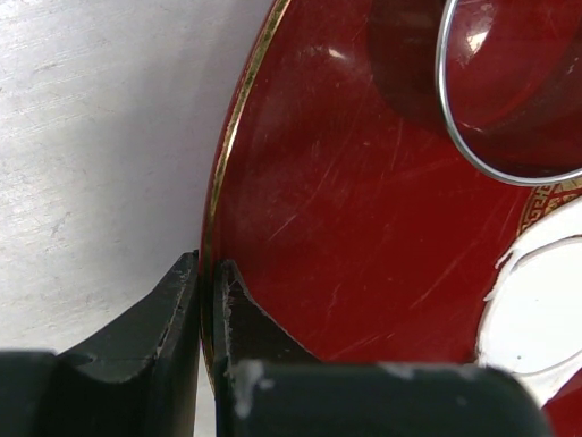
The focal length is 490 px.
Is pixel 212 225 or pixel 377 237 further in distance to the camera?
pixel 377 237

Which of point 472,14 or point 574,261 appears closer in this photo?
point 472,14

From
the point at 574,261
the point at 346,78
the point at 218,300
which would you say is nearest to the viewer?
the point at 218,300

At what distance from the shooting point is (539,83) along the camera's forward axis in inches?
5.94

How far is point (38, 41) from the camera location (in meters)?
0.11

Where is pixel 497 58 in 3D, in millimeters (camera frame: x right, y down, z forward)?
(57, -45, 145)

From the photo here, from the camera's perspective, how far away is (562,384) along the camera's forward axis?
0.23 metres

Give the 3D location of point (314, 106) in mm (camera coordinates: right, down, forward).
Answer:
(6, -30, 131)

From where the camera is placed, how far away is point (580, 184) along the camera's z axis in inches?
6.97

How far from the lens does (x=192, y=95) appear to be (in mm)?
130

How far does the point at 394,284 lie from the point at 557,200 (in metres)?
0.06

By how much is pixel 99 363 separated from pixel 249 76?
70mm

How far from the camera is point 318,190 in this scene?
5.68 inches

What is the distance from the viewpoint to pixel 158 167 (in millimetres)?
136

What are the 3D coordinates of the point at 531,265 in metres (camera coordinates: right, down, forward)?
(0.084, 0.016, 0.187)

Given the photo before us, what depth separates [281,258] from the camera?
0.15 m

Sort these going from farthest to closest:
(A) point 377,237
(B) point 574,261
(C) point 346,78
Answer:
1. (B) point 574,261
2. (A) point 377,237
3. (C) point 346,78

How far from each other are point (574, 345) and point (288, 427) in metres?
0.22

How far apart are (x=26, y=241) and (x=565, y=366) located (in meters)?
0.22

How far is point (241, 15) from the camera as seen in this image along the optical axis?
12.5 cm

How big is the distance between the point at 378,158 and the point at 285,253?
0.128 feet

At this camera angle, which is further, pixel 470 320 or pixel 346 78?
pixel 470 320

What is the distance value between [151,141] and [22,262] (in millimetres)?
54
